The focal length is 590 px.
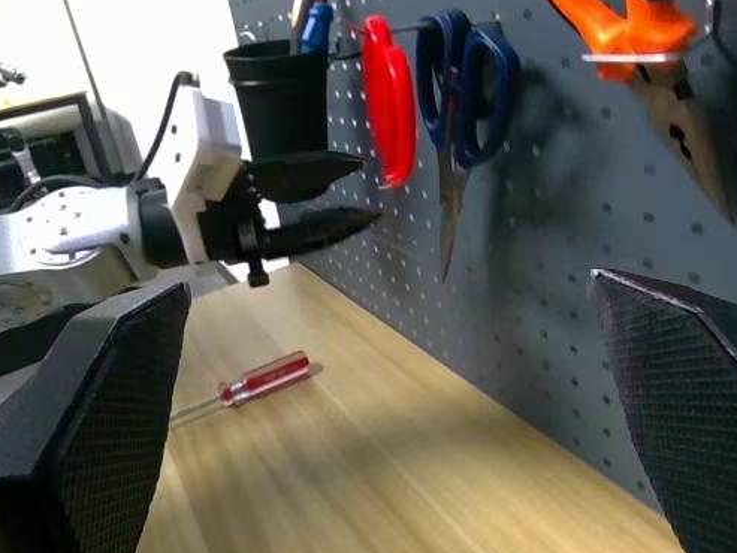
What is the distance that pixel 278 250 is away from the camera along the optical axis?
0.35 metres

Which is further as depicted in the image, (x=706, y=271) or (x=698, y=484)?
(x=706, y=271)

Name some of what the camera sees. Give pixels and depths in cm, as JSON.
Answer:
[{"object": "red-handled screwdriver", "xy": [244, 384], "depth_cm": 55.2}]

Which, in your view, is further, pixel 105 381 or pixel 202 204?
pixel 202 204

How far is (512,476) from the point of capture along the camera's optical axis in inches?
15.95

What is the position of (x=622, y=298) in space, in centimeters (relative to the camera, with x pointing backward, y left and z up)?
(-9.5, -4.0, -0.3)

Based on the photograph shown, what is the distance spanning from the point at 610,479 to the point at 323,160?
27.3 centimetres

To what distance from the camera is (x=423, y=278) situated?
51.3 cm

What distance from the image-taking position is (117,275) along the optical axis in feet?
1.12

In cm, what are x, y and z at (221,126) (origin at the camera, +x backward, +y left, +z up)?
(-30.1, 7.6, 7.8)

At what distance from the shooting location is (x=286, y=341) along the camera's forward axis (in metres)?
0.63

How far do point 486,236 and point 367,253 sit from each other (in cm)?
22.1

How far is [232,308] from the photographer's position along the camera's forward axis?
73.0 cm

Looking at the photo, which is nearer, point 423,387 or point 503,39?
point 503,39

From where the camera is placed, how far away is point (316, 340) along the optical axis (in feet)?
2.05

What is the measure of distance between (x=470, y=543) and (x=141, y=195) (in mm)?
288

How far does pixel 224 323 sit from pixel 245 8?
0.37m

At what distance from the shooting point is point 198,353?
0.65 meters
